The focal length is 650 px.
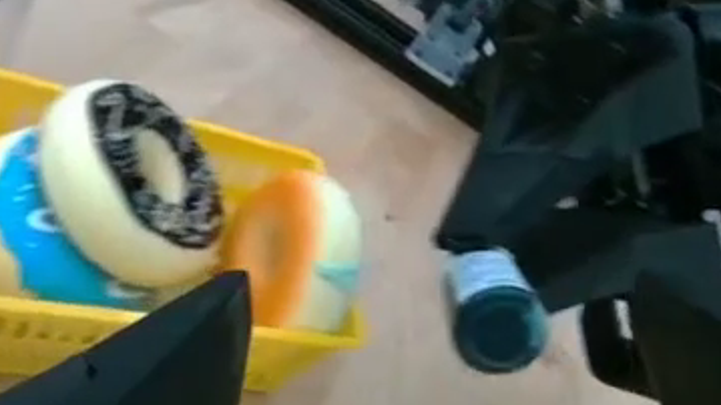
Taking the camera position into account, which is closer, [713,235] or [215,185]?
[713,235]

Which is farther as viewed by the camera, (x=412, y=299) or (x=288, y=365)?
(x=412, y=299)

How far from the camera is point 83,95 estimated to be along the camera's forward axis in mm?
226

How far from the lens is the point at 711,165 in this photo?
182 mm

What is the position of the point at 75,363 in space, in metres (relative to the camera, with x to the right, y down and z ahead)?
(-0.032, 0.018, 0.074)

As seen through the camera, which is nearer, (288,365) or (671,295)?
(671,295)

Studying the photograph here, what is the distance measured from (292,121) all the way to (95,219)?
0.764ft

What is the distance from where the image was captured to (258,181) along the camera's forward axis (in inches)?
12.26

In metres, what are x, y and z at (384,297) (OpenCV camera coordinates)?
(0.014, 0.052, 0.359)

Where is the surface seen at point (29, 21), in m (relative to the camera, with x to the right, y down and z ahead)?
(-0.190, -0.104, 0.373)

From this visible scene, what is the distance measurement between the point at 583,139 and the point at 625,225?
36 mm

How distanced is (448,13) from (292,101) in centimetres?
27.1

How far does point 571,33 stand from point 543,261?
63 mm

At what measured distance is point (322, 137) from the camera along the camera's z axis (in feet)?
1.443

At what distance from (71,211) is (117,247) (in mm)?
19

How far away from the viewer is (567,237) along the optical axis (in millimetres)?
177

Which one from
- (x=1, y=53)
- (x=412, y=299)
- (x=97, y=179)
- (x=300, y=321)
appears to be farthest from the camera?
(x=412, y=299)

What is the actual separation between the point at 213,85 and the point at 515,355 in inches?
13.25

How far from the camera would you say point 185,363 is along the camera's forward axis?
0.081 metres

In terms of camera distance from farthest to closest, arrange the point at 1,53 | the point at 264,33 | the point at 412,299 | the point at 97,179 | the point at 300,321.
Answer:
1. the point at 264,33
2. the point at 412,299
3. the point at 1,53
4. the point at 300,321
5. the point at 97,179

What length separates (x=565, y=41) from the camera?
17.6 centimetres

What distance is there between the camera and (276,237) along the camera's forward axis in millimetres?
263

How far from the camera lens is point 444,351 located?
0.354 meters
